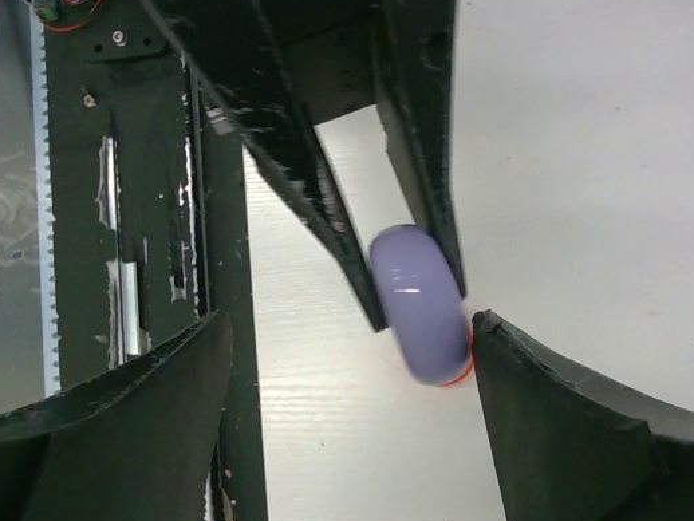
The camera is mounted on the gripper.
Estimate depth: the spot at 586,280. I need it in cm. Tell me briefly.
Estimated at 35.1 cm.
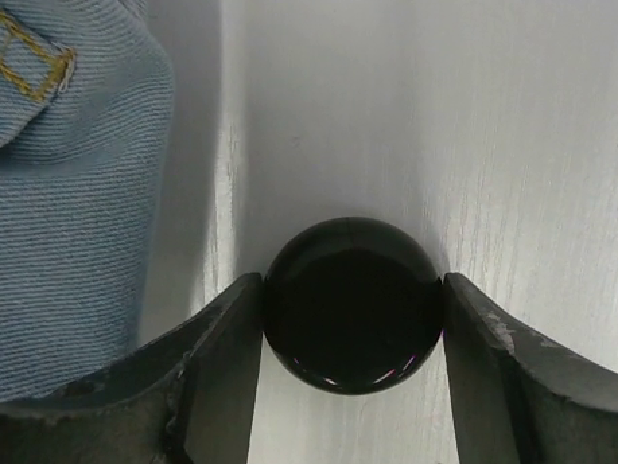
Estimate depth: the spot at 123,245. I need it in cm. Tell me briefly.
Estimated at 11.6 cm.
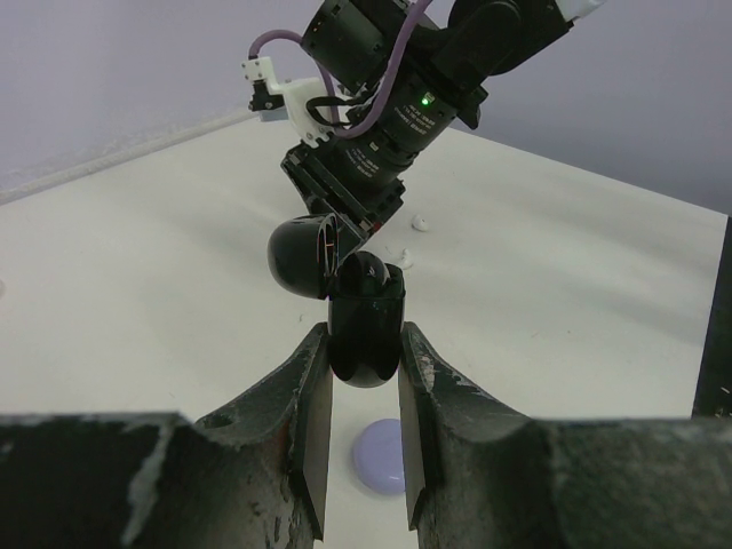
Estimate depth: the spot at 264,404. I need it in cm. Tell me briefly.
Estimated at 8.3 cm.
